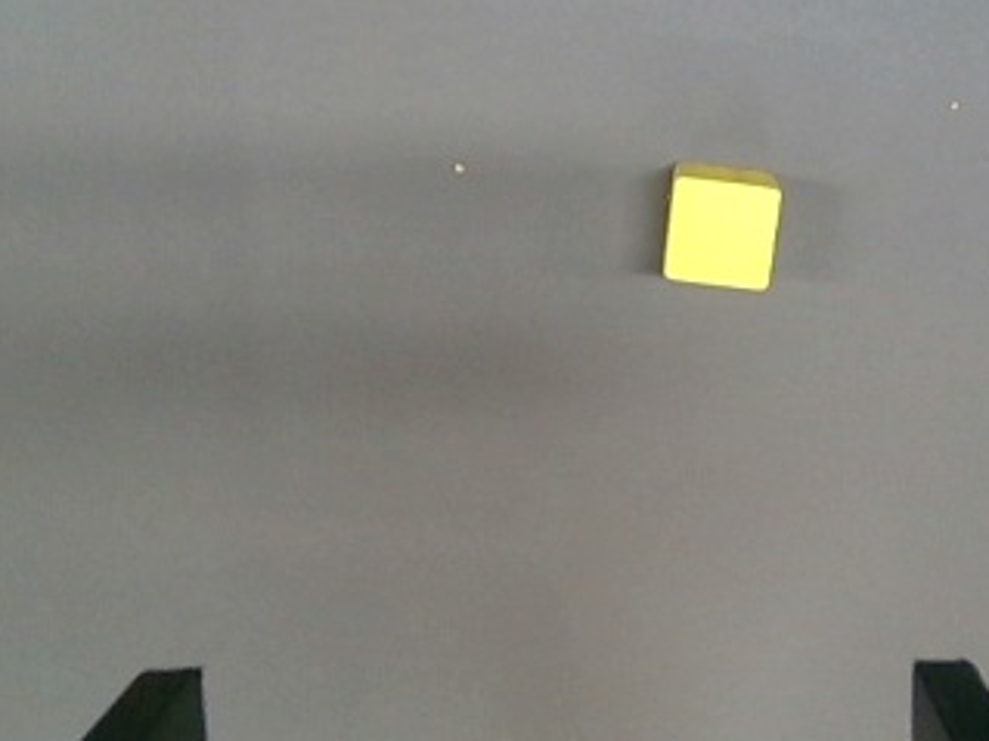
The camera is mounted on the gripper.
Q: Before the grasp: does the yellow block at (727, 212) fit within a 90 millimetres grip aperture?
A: Yes
